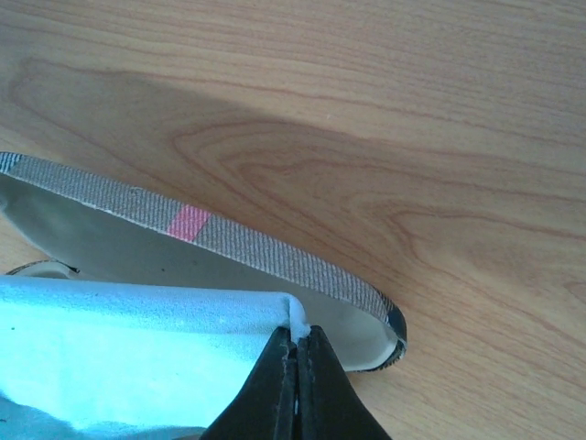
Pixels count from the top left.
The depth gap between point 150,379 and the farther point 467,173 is 28mm.
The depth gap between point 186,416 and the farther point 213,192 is 44mm.
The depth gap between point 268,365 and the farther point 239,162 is 84mm.
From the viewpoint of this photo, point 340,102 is 145mm away.
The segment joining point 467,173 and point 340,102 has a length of 57mm.
